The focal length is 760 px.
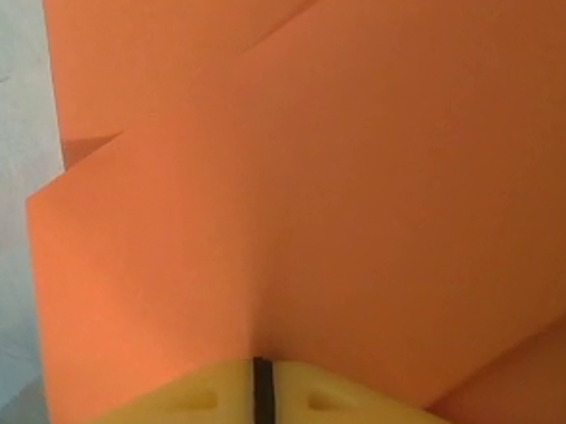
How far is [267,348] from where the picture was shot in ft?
0.316

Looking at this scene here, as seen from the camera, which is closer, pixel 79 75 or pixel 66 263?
pixel 79 75

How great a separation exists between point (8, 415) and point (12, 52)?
10.7 cm

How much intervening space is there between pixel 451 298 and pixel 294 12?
3.1 centimetres

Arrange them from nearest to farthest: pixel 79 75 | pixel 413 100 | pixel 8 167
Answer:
pixel 413 100, pixel 79 75, pixel 8 167

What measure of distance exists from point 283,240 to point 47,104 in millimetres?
40

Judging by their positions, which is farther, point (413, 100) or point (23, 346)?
point (23, 346)

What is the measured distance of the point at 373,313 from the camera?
8.1 cm

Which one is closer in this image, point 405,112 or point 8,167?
point 405,112

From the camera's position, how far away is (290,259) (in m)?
0.086

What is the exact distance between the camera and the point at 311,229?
0.082 meters

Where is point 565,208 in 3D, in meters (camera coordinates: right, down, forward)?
(0.023, 0.000, 0.062)

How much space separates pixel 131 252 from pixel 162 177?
0.017m

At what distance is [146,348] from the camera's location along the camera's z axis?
0.116m

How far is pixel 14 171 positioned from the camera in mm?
118

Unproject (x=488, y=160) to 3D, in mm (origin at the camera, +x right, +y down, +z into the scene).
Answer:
(17, -4, 64)

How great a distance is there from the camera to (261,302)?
0.305 ft

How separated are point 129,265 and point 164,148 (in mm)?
24

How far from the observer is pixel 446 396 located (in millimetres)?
79

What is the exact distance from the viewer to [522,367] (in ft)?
0.235

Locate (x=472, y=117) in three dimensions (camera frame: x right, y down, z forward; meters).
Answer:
(0.016, -0.008, 0.063)

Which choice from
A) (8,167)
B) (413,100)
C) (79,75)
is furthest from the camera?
(8,167)
